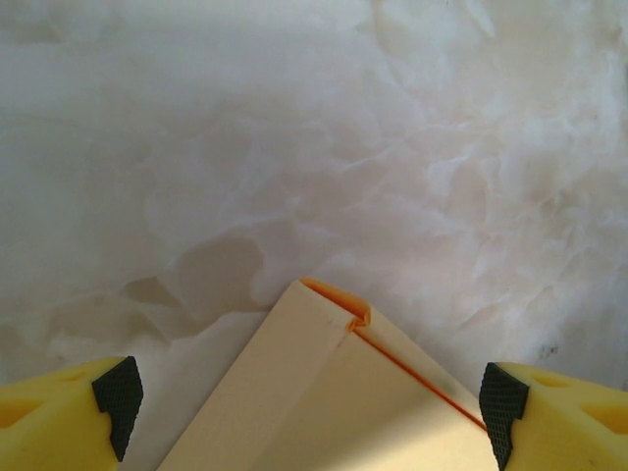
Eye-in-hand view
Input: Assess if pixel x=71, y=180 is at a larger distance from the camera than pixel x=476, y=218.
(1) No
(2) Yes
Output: 1
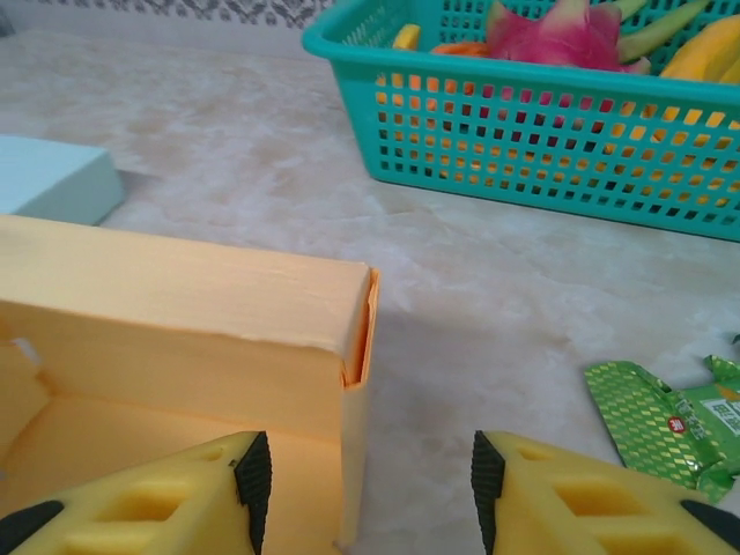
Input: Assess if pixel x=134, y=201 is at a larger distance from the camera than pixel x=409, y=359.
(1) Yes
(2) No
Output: 1
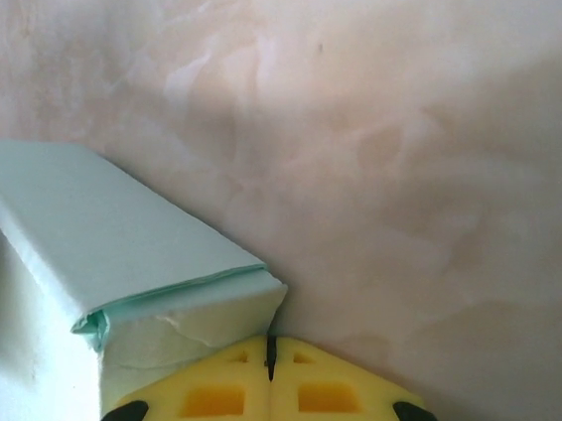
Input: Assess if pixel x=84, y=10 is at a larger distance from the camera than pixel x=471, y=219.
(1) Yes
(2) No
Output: 1
